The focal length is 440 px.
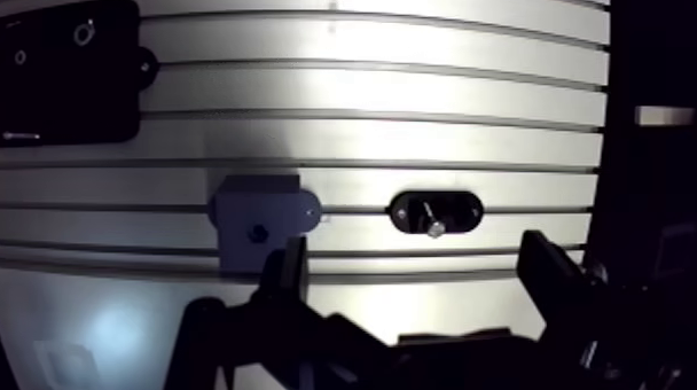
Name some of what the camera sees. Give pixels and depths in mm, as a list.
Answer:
- slotted table (347,90): 429 mm
- small black oval holder (464,210): 445 mm
- blue block (256,219): 383 mm
- flat black plate (63,71): 384 mm

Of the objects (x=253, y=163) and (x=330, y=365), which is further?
(x=253, y=163)

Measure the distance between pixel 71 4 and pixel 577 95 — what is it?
22.45 inches

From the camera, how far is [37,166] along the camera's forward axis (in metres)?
0.416

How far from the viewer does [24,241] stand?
437 millimetres

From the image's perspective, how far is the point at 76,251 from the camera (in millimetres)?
446

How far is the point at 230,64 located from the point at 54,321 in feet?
1.286

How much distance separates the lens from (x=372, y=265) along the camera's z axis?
1.580 ft

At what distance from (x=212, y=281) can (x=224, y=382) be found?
1.256 ft

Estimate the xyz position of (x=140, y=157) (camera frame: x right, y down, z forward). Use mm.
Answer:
(-219, -39, 426)

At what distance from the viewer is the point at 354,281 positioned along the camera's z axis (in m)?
0.477

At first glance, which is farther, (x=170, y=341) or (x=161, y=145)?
(x=170, y=341)

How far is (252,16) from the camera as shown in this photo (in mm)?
405

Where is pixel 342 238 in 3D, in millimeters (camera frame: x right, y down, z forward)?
(-7, 46, 469)

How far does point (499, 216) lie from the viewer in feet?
1.578

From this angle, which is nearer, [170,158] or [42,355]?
[170,158]

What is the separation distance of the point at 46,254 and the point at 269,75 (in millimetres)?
350

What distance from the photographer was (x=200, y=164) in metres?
0.440
